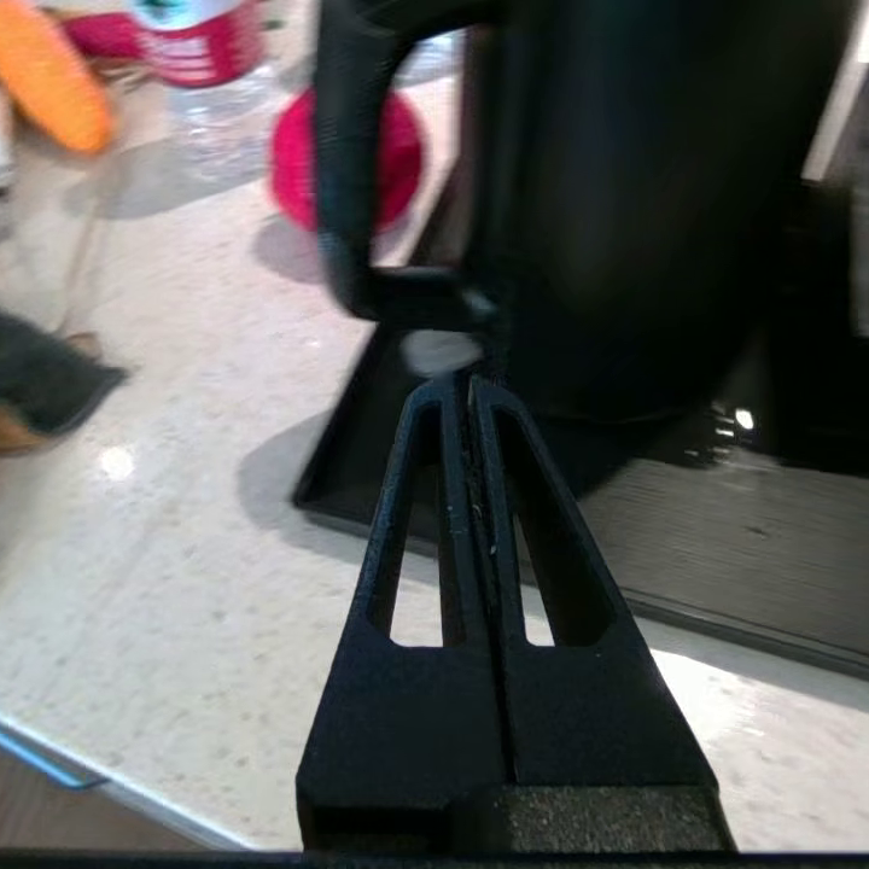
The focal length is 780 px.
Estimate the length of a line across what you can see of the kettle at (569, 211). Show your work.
Actual size ≈ 16.5 cm
Endpoints: (316, 211), (792, 211)
Size in the image = 792 − 316 = 476 px
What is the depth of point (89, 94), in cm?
45.5
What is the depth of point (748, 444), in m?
0.323
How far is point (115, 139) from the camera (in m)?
0.477
